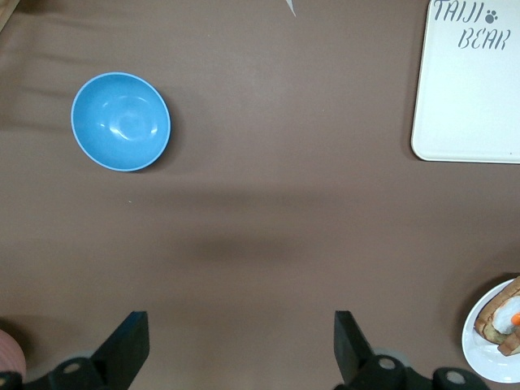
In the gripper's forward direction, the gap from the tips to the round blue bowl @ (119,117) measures 32 centimetres.
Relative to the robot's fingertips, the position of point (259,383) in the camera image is lower.
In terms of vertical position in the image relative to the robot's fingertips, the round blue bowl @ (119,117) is further up.
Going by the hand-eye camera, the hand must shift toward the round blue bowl up.
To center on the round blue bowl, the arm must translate left.
